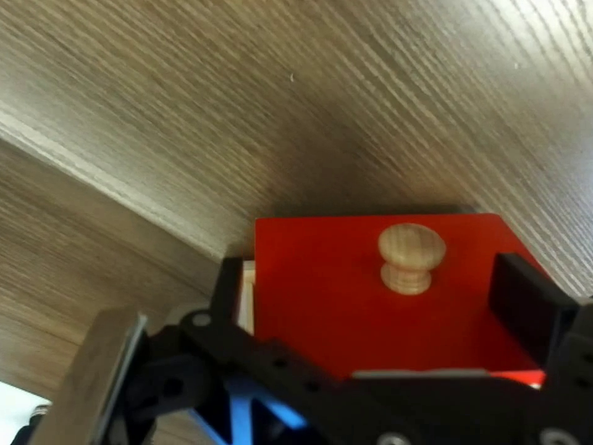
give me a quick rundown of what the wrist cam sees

A red panel with a small wooden knob sits between black gripper fingers at the bottom of the view. Behind it is a brown wood-grain surface with a seam running diagonally on the left. Some blue shows among the gripper parts at the bottom.

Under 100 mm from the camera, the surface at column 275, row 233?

nope

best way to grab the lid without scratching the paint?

Pinch it by its knob.

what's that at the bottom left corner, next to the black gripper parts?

It's a flat brown piece with a wood-like surface and a lighter edge, partly cut off by the frame.

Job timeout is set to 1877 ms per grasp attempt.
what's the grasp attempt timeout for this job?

1877 ms

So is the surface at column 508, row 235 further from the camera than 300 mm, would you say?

nope

